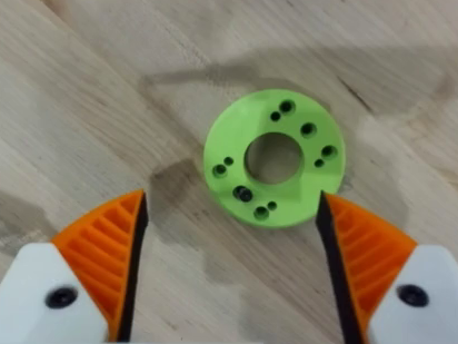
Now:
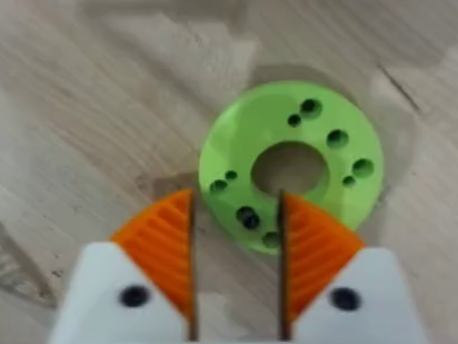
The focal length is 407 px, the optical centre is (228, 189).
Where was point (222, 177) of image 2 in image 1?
[222, 162]
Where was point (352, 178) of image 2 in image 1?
[322, 161]
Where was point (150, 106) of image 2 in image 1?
[166, 111]
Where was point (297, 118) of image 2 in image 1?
[277, 115]
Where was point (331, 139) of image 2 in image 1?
[304, 131]
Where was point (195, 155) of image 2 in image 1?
[200, 149]
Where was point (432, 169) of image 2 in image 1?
[386, 157]
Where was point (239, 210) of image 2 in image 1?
[235, 189]
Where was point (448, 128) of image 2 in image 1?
[394, 124]
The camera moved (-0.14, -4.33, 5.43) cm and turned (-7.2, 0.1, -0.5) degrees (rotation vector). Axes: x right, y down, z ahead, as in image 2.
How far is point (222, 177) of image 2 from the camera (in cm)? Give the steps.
In image 1: (222, 162)
Lens distortion: small
With the camera's turn undone = (222, 162) rotated by (7.2, -0.1, 0.5) degrees = (222, 110)
Shift in y = 110 - 177 = -67 px
Pixels from centre = 110 - 189 = -79 px
Depth = (focal length * move down - pixels from centre * move ahead) / shift = (407 * (-4.33) - (-79) * 5.43) / (-67) = (-1762.31 - (-428.97)) / (-67) = -1333.34 / (-67) = 19.9 cm
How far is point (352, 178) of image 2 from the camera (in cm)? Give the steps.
In image 1: (322, 161)
Lens distortion: small
With the camera's turn undone = (322, 161) rotated by (7.2, -0.1, 0.5) degrees = (323, 110)
Shift in y = 110 - 178 = -68 px
Pixels from centre = 110 - 189 = -79 px
Depth = (focal length * move down - pixels from centre * move ahead) / shift = (407 * (-4.33) - (-79) * 5.43) / (-68) = (-1762.31 - (-428.97)) / (-68) = -1333.34 / (-68) = 19.6 cm
